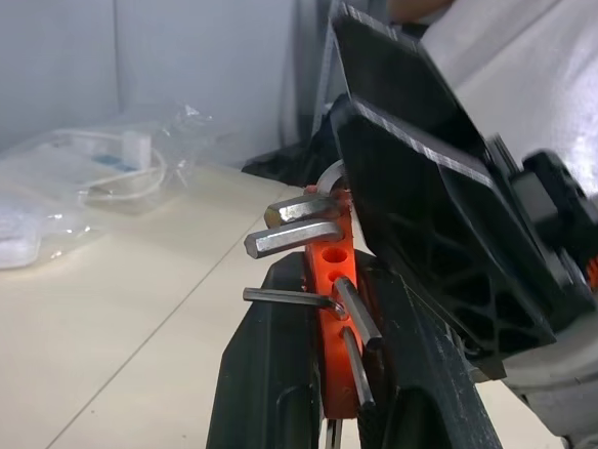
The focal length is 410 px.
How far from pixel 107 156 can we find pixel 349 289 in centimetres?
56.7

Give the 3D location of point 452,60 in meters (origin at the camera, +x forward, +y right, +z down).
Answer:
(0.582, 0.217, -0.233)

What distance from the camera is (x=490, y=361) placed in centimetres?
9.3

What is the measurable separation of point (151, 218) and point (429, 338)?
0.49m

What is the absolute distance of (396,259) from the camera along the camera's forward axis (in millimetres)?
80

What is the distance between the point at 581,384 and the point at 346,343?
10.3 cm

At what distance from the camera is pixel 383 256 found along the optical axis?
0.08m

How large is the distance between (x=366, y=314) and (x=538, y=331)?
0.149 ft

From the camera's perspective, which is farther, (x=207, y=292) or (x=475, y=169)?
(x=207, y=292)

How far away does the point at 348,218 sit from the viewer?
0.261ft

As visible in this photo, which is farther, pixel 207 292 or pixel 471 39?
pixel 471 39

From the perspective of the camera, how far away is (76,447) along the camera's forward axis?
24.3 cm

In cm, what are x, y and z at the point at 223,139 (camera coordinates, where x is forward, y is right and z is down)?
(66.8, -12.5, -14.0)

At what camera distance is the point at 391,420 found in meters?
0.06

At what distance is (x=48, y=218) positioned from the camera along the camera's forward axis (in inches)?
15.55

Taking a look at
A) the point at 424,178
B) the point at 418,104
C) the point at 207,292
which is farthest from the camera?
the point at 207,292

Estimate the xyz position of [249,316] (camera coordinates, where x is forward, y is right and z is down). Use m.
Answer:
(0.070, -0.009, 0.016)

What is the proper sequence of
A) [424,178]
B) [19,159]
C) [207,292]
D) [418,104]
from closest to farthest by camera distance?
[424,178] → [418,104] → [207,292] → [19,159]

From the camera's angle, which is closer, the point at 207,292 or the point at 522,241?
the point at 522,241

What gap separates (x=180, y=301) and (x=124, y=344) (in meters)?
0.07

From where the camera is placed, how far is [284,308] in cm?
7.0

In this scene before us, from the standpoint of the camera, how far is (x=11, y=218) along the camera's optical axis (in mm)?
382
